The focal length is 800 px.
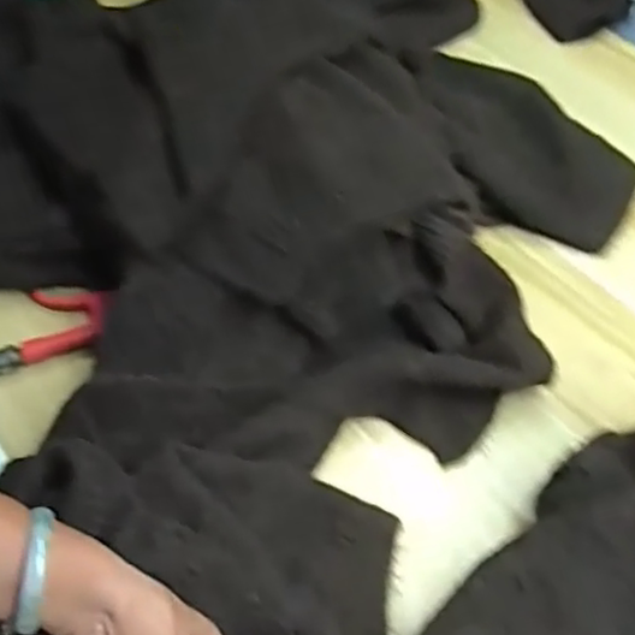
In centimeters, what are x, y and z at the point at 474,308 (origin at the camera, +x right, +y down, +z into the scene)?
(12.9, -0.8, 66.8)

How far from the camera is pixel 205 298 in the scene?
24.81 inches

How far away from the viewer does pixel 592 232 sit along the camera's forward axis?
79.4 centimetres

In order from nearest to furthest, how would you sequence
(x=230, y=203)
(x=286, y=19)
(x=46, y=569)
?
(x=46, y=569), (x=230, y=203), (x=286, y=19)

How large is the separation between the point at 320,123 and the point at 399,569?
358 mm

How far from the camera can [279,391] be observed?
2.078 feet

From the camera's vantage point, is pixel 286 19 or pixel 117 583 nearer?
pixel 117 583

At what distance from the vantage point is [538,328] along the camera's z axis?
0.709 meters

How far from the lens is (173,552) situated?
1.805ft

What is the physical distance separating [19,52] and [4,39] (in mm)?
35

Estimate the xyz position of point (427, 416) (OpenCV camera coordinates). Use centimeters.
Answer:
(9.1, 8.2, 66.7)

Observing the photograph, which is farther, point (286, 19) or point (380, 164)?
point (286, 19)

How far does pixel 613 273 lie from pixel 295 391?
358 millimetres

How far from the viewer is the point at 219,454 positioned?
2.020 feet

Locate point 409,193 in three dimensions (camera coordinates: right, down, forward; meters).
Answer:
(0.072, -0.098, 0.636)

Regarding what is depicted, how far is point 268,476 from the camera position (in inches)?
24.53

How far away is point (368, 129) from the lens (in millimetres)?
669

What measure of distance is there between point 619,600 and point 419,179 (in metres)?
0.335

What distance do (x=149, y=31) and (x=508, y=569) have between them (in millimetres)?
571

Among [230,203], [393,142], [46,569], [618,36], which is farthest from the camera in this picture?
[618,36]

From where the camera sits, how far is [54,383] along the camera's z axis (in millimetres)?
711

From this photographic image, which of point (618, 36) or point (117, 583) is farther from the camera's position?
point (618, 36)

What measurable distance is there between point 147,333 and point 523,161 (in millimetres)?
397
